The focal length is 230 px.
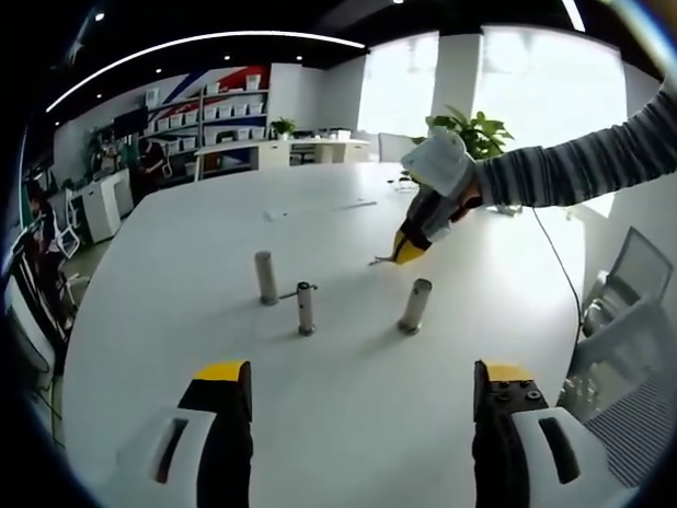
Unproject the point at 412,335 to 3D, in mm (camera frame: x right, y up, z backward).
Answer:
(82, -91, -238)

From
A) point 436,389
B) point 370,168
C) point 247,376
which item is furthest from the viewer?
point 370,168

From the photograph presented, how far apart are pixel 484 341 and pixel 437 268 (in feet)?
0.513

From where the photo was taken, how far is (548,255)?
441 mm

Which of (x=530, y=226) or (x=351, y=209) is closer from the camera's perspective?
(x=351, y=209)

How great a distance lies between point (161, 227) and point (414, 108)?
3648 millimetres

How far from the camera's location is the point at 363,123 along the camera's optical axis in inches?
157.16

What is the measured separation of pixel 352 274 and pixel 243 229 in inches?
10.02

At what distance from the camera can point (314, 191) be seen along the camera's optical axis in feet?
2.268

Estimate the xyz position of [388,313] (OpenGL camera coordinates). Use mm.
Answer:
(60, -72, -268)

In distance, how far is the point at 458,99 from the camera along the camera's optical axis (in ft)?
6.607

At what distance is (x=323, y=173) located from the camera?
929 mm

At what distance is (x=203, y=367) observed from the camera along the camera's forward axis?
0.605ft

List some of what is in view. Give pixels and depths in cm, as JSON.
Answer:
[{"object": "pins", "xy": [306, 308], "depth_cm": 21.6}]

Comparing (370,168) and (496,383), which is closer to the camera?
(496,383)

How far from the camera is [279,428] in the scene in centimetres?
14.5

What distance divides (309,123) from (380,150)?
4283mm

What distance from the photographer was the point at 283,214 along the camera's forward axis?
520mm
